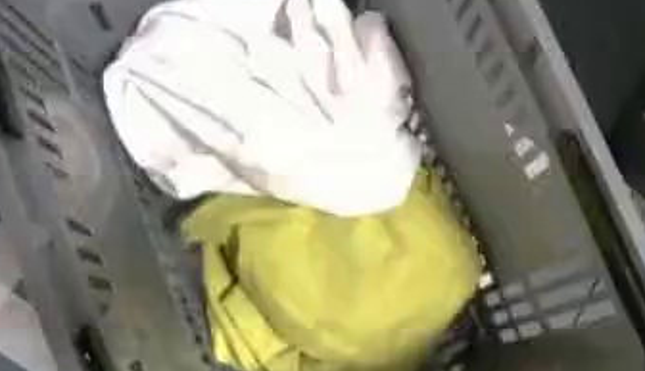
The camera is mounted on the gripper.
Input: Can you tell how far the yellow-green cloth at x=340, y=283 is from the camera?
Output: About 442 mm from the camera.
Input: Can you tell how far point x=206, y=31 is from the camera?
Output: About 477 mm from the camera.
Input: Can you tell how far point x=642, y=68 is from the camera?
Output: About 590 mm from the camera.
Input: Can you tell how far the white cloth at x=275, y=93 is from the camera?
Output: About 472 mm from the camera.
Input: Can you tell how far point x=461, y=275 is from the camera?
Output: About 457 mm from the camera.
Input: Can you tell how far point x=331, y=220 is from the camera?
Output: About 458 mm from the camera.
